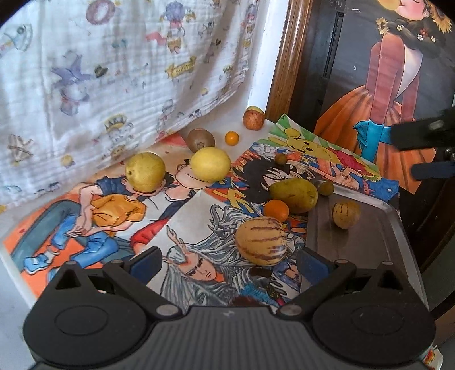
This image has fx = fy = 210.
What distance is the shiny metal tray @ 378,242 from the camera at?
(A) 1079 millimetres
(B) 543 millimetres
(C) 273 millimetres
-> (C) 273 millimetres
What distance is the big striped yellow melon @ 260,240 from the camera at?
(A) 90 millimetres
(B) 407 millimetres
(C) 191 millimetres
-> (C) 191 millimetres
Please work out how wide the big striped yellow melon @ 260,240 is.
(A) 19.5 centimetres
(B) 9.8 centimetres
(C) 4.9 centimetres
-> (C) 4.9 centimetres
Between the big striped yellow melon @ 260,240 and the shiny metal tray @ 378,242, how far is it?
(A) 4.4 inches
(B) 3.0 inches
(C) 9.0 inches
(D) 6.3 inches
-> (C) 9.0 inches
